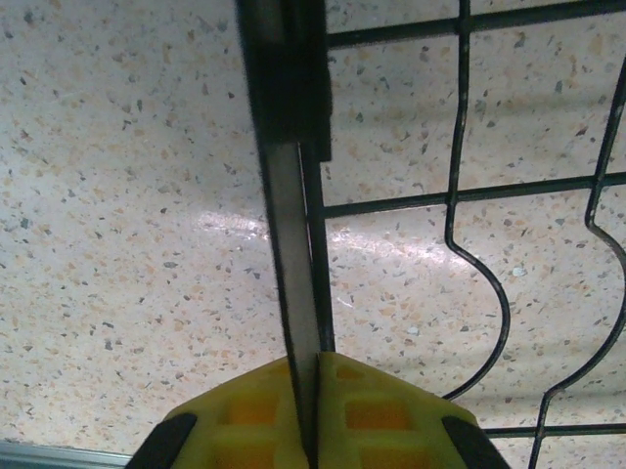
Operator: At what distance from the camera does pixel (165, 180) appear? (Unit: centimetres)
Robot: 11.5 centimeters
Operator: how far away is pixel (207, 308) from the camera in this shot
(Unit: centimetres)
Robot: 13.6 centimeters
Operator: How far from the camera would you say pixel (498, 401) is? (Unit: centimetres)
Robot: 15.7 centimeters
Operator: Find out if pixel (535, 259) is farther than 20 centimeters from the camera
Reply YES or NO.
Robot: NO
